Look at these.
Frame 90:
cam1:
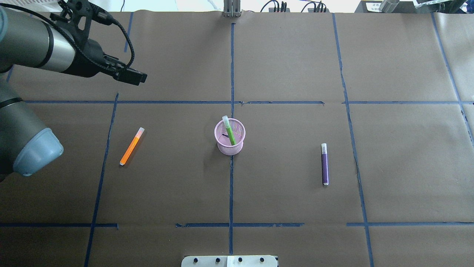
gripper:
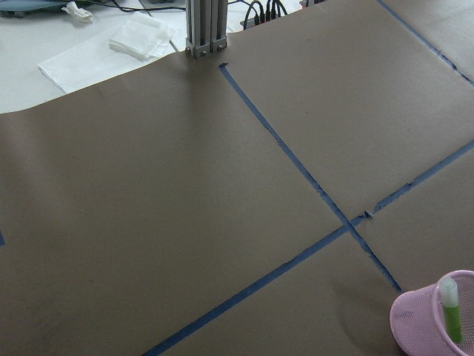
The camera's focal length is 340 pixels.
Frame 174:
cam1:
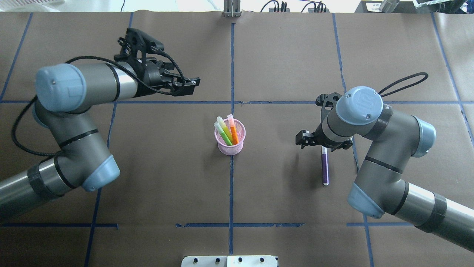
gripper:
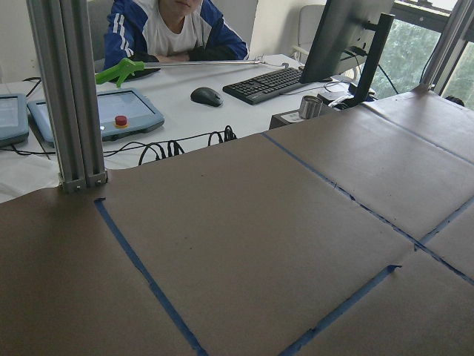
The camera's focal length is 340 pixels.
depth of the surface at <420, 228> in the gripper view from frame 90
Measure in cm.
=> 48.6 cm
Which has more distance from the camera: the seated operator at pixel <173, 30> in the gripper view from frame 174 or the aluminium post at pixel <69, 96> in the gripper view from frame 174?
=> the seated operator
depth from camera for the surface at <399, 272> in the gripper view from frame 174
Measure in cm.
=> 51.3 cm
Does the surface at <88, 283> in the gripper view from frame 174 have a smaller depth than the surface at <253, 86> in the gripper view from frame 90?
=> yes
